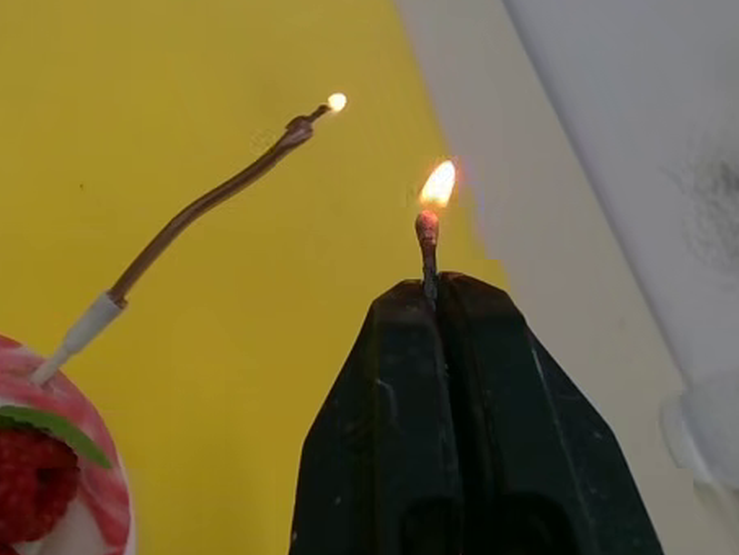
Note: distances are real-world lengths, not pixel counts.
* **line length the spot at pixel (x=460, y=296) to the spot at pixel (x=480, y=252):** 33cm
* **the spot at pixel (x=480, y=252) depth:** 41cm
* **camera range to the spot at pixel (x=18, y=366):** 13cm
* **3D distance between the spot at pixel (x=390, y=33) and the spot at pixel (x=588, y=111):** 27cm
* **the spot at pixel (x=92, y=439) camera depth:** 13cm
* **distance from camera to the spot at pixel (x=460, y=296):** 8cm
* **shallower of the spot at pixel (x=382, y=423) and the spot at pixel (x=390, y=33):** the spot at pixel (x=382, y=423)
